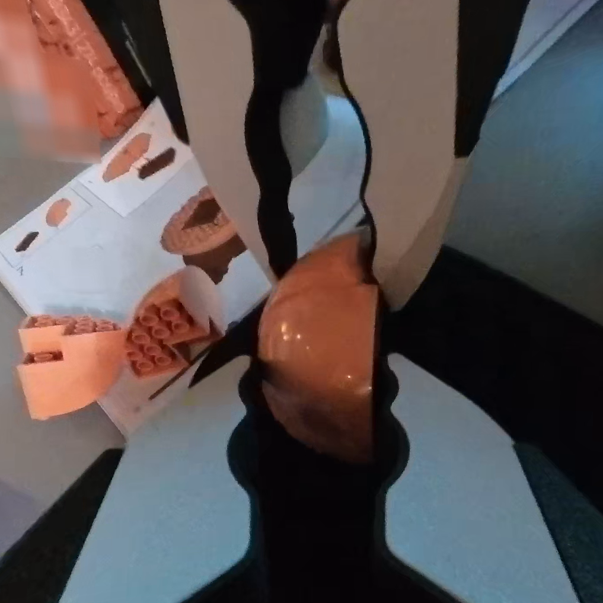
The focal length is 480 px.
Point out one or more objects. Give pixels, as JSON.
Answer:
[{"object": "orange box", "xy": [42, 28]}]

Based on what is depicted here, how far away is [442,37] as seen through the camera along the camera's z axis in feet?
0.358

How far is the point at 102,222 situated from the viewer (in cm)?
27.6

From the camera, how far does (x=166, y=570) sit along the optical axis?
64 mm

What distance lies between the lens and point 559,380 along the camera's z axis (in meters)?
0.138

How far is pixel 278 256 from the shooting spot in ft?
0.530

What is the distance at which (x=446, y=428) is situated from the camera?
0.093 metres

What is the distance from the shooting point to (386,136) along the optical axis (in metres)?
0.123

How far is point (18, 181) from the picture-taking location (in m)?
0.327

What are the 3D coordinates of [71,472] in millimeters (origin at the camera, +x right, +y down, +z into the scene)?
(-91, 70, 182)
